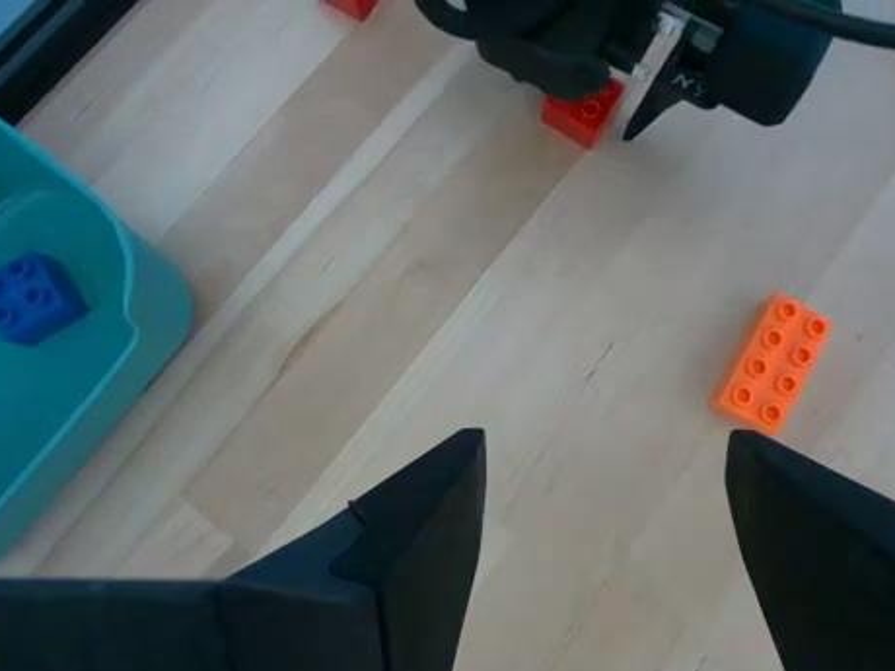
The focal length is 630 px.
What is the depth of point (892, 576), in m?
0.064
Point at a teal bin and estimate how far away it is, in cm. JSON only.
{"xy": [20, 405], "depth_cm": 30.3}
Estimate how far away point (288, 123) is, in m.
0.331
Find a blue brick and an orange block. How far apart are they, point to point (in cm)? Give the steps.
Blue brick: at (28, 298), depth ≈ 28.6 cm
Orange block: at (763, 382), depth ≈ 30.5 cm
Gap across the image ≈ 34.6 cm
Depth gap = 30.5 - 28.6 = 1.9 cm
Total distance = √(gap across the image² + depth gap²) = √(34.6² + 1.9²) = 34.7 cm
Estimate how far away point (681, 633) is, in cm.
30.4
